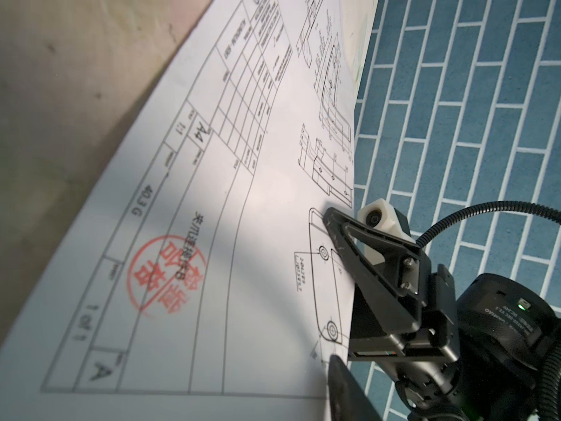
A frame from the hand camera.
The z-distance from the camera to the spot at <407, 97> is 18 inches.
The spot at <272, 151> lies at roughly 5 inches from the camera.
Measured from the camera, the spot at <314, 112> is 7 inches away.
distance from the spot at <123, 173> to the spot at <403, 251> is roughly 7 inches
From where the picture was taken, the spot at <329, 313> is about 5 inches away.
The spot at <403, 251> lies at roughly 7 inches from the camera.
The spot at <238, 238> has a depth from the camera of 4 inches.
